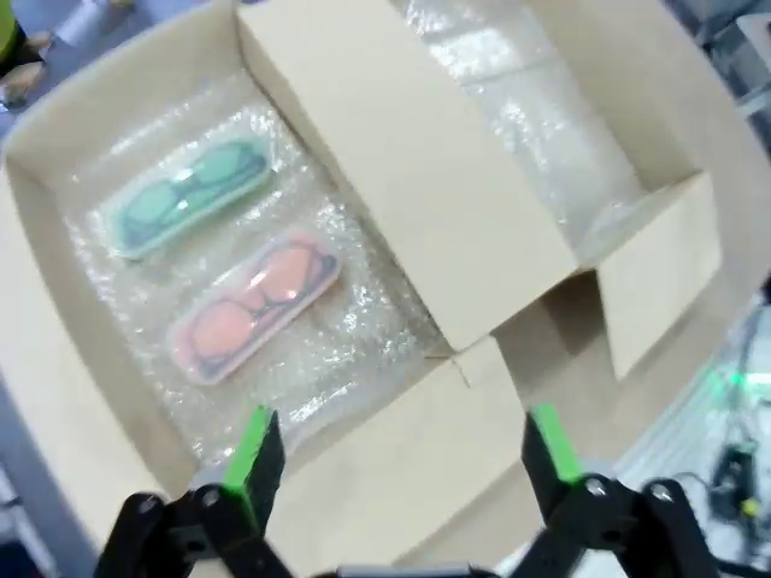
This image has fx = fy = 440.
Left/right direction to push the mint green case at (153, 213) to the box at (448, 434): right.
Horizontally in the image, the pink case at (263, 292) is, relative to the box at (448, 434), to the left.
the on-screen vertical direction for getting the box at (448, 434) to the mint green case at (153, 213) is up
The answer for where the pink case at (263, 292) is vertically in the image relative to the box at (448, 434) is up.
